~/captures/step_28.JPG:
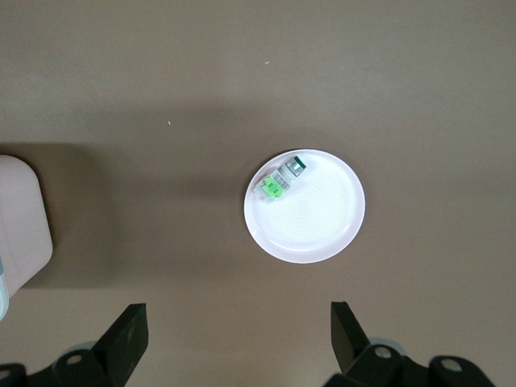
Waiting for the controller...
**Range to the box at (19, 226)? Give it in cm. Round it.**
The box at (19, 226) sits 43 cm from the camera.

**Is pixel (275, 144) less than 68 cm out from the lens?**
yep

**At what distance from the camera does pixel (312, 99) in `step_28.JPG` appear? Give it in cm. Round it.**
From the look of it, pixel (312, 99) in `step_28.JPG` is 45 cm from the camera.

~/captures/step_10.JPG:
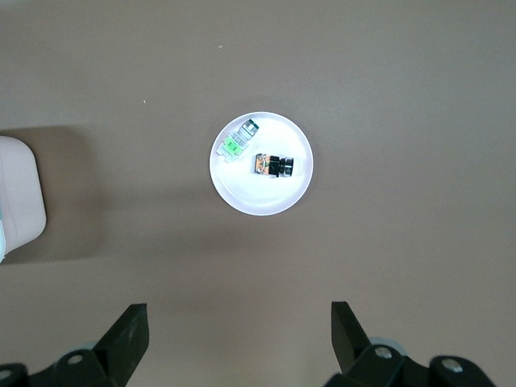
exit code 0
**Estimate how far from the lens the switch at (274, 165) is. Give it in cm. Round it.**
The range from the camera to the switch at (274, 165) is 54 cm.

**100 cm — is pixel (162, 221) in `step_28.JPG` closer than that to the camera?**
yep

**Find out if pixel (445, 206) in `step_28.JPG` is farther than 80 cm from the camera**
nope

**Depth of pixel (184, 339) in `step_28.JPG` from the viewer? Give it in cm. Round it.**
Relative to the camera, pixel (184, 339) in `step_28.JPG` sits at a depth of 58 cm.

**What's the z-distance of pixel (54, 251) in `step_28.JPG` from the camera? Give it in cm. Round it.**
The photo places pixel (54, 251) in `step_28.JPG` at a depth of 53 cm.

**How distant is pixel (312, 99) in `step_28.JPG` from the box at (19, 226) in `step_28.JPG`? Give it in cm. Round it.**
The real-world distance between the box at (19, 226) in `step_28.JPG` and pixel (312, 99) in `step_28.JPG` is approximately 45 cm.

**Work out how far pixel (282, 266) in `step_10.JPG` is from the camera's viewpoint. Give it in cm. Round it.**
The camera is separated from pixel (282, 266) in `step_10.JPG` by 60 cm.

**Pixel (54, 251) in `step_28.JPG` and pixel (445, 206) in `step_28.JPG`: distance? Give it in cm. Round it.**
Measured point to point, pixel (54, 251) in `step_28.JPG` and pixel (445, 206) in `step_28.JPG` are 65 cm apart.

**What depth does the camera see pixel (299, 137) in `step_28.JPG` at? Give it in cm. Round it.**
The photo places pixel (299, 137) in `step_28.JPG` at a depth of 47 cm.

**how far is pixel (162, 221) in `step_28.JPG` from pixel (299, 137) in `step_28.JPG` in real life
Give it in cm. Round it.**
Pixel (299, 137) in `step_28.JPG` and pixel (162, 221) in `step_28.JPG` are 26 cm apart.

